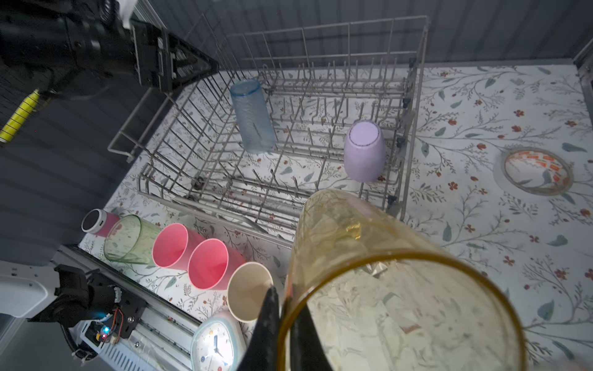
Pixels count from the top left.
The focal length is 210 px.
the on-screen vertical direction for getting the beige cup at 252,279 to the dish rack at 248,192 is up
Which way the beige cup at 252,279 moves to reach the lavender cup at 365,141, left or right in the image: right.
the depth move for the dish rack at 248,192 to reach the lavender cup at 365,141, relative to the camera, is closer
